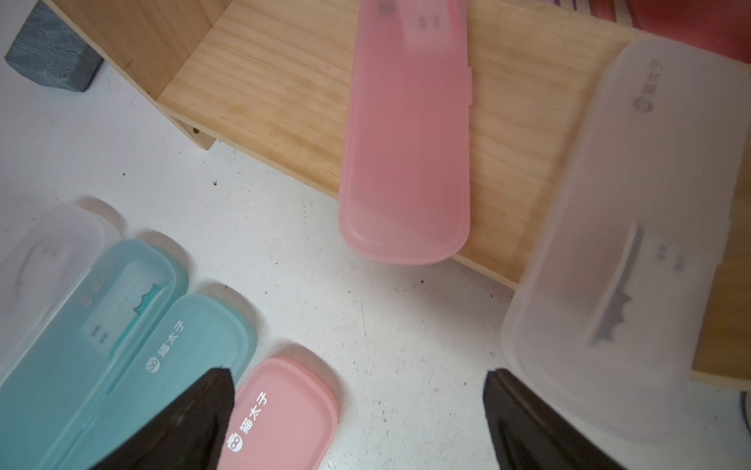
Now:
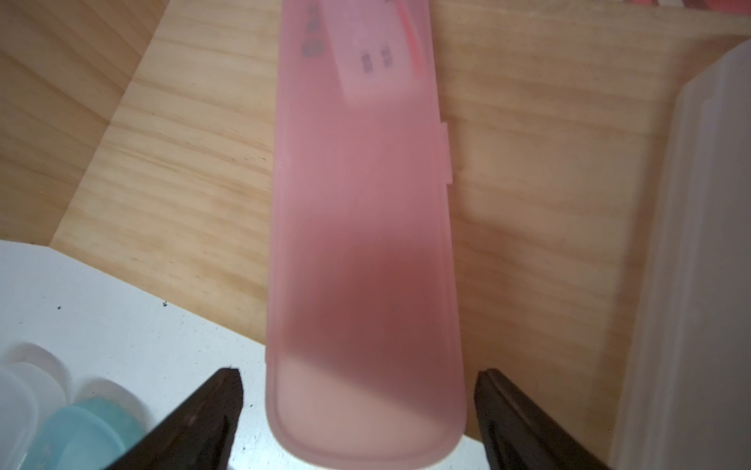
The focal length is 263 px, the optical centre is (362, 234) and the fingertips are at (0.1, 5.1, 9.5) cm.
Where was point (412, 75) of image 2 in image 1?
[451, 35]
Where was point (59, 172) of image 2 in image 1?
[177, 48]
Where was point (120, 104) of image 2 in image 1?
[222, 15]
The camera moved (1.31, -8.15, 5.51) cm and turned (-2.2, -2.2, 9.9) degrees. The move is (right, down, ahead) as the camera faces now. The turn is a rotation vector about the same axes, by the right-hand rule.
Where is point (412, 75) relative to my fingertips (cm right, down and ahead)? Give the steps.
Match in image 1: (451, 35)
Lens distortion: small, but non-square pixels can throw off triangulation
Estimated depth ≈ 12.1 cm
Right of the camera ≈ 2.3 cm
Down from the camera ≈ -6.8 cm
Offset = (right, down, depth) - fingertips = (2.3, -6.8, 12.1) - (0.1, 5.1, 9.5) = (2.2, -11.9, 2.6) cm
Between the fingers? no
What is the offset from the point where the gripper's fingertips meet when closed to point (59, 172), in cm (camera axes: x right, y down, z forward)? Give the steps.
Match in image 1: (177, 48)
Lens distortion: small, but non-square pixels can throw off triangulation
Estimated depth ≈ 14.7 cm
Right of the camera ≈ -17.0 cm
Down from the camera ≈ -3.3 cm
Offset = (right, down, depth) - fingertips = (-17.0, -3.3, 14.7) - (0.1, 5.1, 9.5) = (-17.1, -8.4, 5.2) cm
Between the fingers? no
